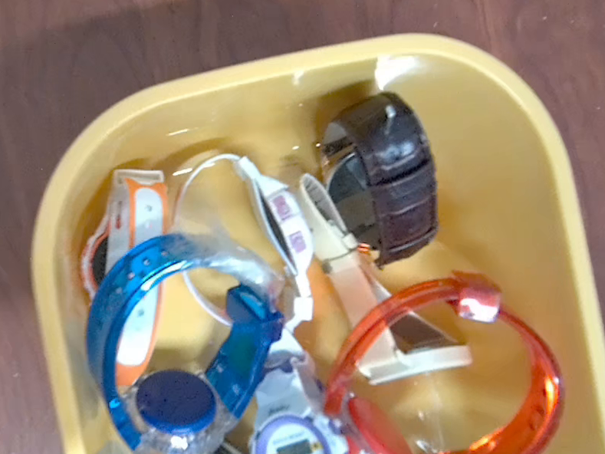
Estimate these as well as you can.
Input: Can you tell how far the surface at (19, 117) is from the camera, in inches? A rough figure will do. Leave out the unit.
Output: 7
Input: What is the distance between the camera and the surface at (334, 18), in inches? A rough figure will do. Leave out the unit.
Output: 9
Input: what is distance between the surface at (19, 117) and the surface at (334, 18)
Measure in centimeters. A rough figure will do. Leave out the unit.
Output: 14
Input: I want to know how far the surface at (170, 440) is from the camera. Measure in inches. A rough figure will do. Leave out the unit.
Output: 7
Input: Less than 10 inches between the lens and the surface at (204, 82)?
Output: yes
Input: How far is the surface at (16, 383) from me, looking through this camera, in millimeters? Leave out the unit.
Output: 184
